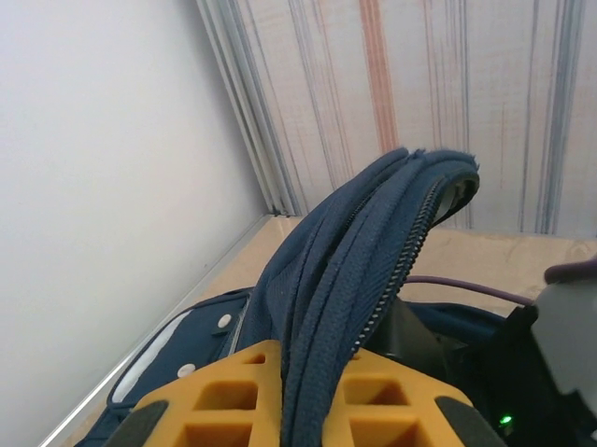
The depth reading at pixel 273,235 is 662 millimeters.
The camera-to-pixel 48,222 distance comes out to 457 millimeters.
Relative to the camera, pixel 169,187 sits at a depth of 614 millimeters.
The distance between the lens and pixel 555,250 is 459 millimeters.
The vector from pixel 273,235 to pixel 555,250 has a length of 423 millimeters.
